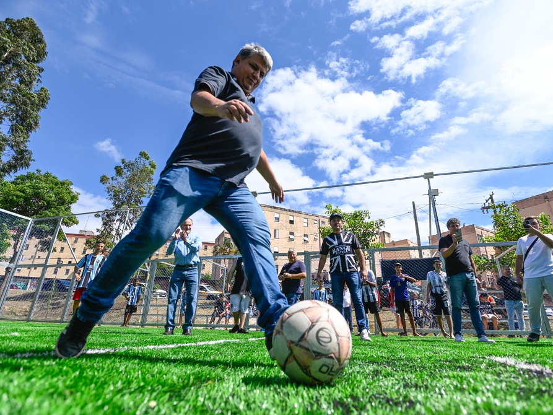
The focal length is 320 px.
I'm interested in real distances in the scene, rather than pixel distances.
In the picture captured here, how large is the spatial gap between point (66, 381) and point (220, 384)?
0.59m

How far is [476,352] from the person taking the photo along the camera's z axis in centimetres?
325

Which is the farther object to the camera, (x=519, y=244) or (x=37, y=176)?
(x=37, y=176)

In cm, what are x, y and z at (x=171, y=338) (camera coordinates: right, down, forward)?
(-151, 188, 456)

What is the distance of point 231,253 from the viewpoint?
4231cm

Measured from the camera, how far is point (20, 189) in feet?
95.1

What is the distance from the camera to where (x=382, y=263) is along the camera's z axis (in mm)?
10320

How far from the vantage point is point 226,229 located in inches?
87.2

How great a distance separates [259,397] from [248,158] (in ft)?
5.10

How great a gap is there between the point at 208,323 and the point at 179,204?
10.0 metres

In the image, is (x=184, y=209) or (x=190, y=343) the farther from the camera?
(x=190, y=343)

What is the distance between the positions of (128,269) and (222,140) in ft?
3.34

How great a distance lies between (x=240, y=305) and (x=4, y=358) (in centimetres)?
664

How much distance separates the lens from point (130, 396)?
108 cm

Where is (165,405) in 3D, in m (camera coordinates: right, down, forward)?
(-0.36, 0.64, 1.02)

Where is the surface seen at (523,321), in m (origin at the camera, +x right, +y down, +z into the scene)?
(6.35, 2.94, 8.00)

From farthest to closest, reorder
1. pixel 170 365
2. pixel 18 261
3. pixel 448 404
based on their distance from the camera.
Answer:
pixel 18 261, pixel 170 365, pixel 448 404

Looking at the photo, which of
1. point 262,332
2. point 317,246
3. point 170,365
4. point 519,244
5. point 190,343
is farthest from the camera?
point 317,246

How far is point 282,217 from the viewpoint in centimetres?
5471

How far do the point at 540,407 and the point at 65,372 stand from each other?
1.81 meters

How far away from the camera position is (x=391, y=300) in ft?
33.6

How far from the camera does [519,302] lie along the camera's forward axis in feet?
26.5

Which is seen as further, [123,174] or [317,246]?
[317,246]
